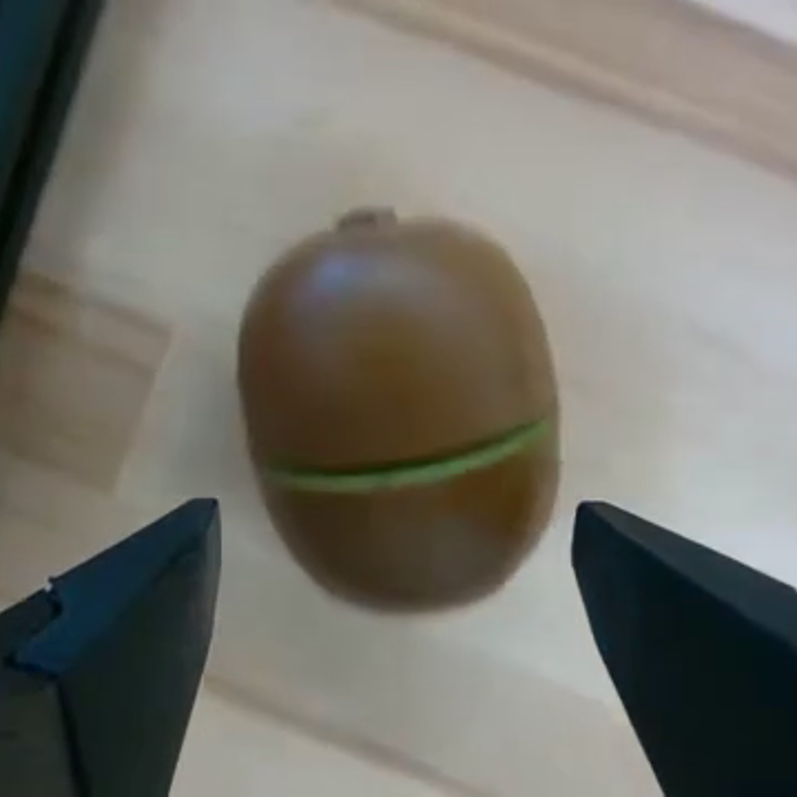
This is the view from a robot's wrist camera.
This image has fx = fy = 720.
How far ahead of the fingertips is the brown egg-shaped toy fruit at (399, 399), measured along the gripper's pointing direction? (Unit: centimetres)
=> 1.9
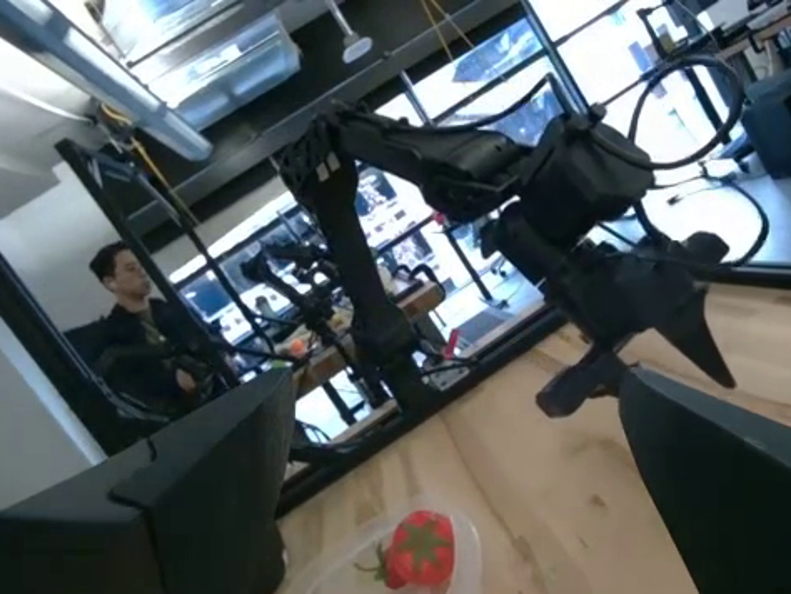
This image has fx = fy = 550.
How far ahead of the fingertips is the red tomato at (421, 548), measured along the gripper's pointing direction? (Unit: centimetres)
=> 21.8
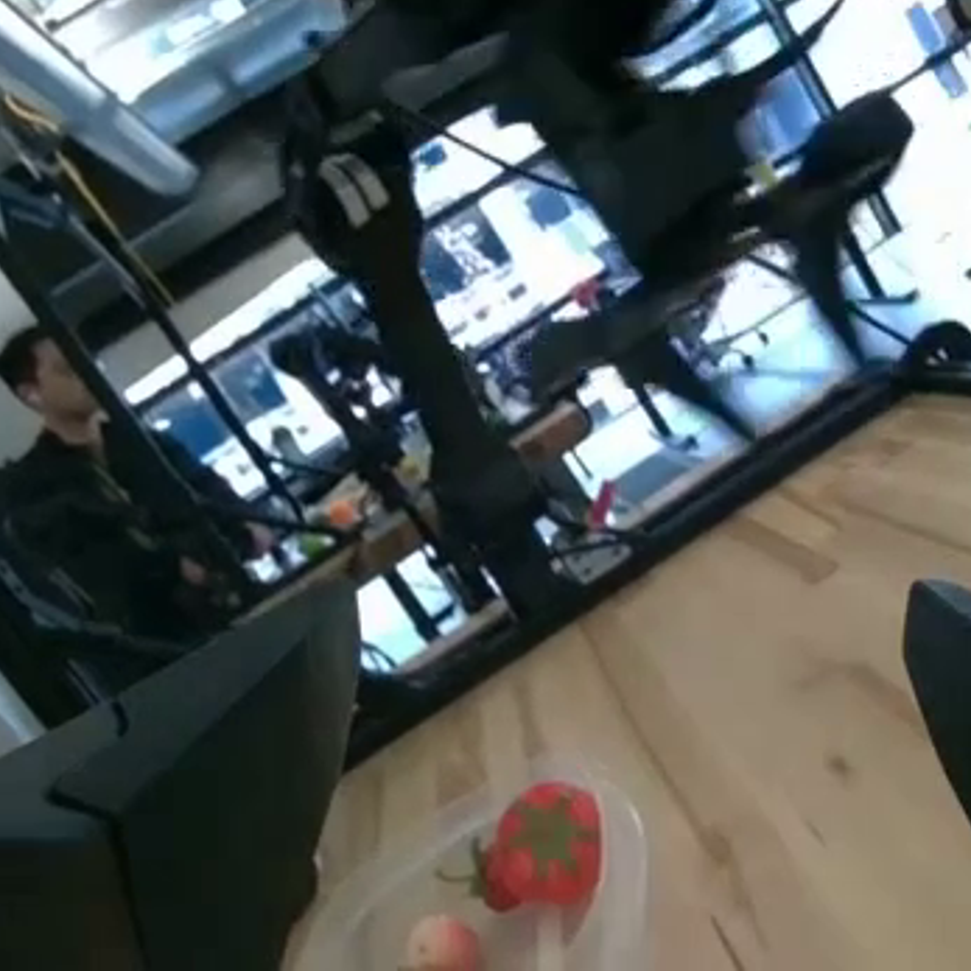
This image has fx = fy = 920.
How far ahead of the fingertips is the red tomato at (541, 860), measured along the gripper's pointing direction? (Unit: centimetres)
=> 22.0
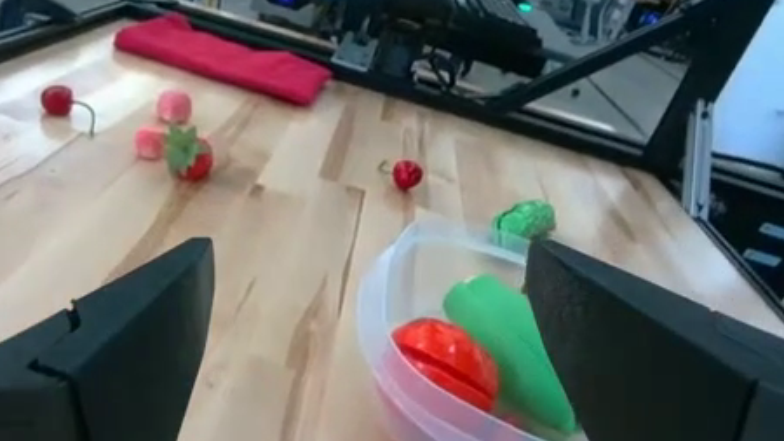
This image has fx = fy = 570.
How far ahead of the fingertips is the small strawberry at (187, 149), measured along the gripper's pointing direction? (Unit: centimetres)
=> 33.2
